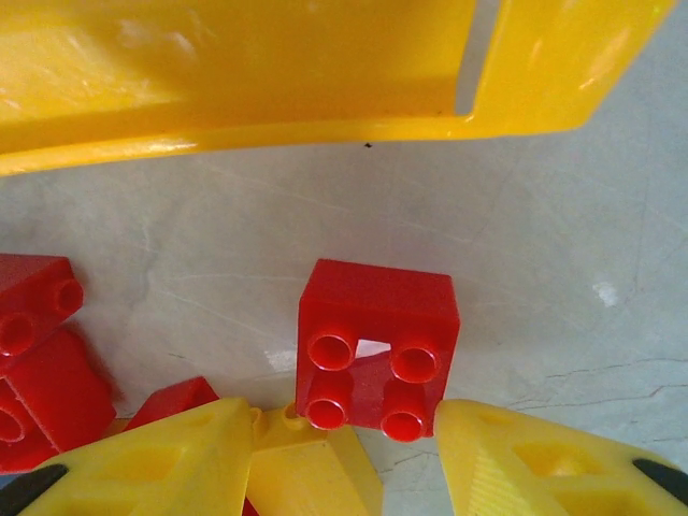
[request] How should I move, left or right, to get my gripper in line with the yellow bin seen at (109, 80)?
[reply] Left
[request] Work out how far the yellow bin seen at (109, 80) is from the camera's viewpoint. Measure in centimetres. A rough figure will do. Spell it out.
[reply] Nine centimetres
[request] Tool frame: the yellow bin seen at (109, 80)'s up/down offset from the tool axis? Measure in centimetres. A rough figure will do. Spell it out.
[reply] Seven centimetres up
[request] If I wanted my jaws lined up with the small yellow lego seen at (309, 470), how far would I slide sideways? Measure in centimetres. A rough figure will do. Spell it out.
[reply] One centimetre to the left
